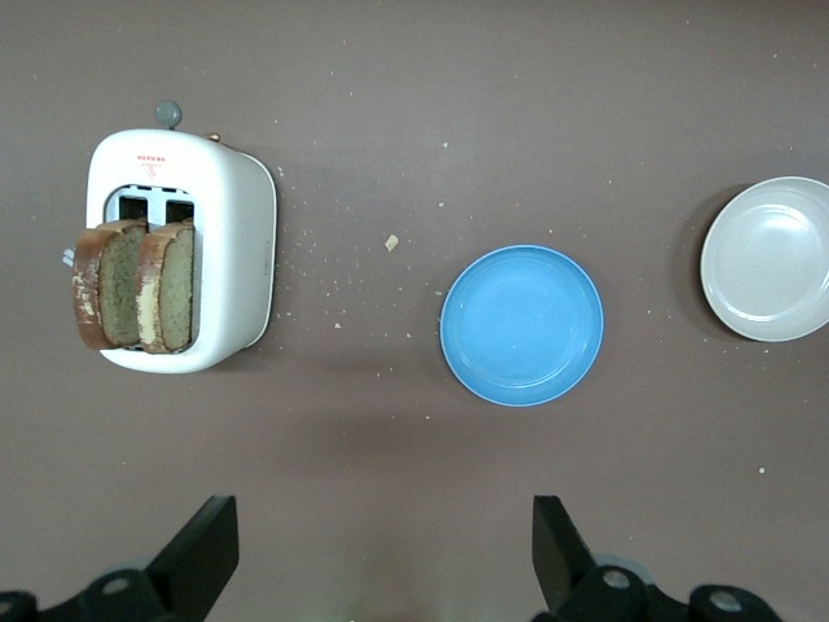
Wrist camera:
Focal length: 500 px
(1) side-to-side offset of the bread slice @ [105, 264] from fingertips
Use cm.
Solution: left: 23.0
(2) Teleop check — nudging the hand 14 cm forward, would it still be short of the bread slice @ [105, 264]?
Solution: Yes
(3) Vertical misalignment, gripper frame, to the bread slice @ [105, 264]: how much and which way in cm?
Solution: up: 8.3
